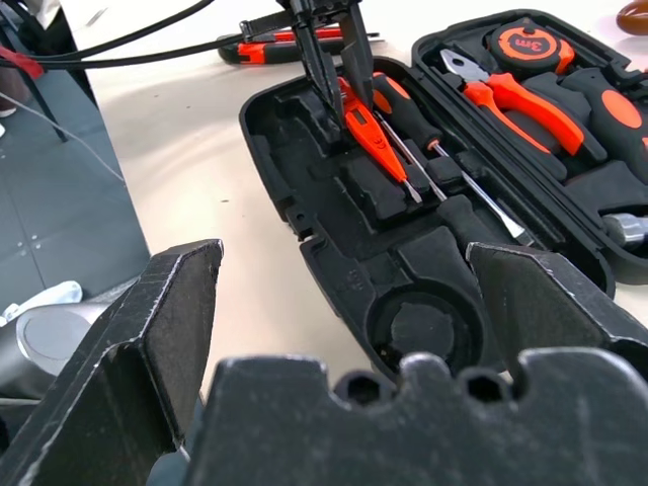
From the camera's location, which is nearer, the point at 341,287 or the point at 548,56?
the point at 341,287

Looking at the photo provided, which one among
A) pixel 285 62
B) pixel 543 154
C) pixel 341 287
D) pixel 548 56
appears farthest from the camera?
pixel 285 62

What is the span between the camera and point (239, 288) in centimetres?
24.2

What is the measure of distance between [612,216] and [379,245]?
5.29 inches

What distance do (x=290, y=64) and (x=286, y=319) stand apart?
0.810 ft

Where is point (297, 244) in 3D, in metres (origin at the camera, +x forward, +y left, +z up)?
(0.258, 0.015, -0.002)

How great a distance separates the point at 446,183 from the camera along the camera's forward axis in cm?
25.5

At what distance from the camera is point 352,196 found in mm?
264

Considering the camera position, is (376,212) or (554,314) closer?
(554,314)

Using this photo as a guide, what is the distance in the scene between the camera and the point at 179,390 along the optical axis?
6.8 cm

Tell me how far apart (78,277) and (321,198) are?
1.147 metres

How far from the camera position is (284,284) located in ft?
0.797

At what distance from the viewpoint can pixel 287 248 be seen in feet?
0.842

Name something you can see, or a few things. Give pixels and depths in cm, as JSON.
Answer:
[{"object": "utility knife", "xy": [264, 50], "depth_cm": 35.9}]

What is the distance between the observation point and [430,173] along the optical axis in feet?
0.856

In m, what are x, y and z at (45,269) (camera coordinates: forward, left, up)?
(1.185, 0.817, -0.087)

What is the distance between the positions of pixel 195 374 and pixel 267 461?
4.1cm

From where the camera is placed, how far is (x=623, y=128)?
10.39 inches
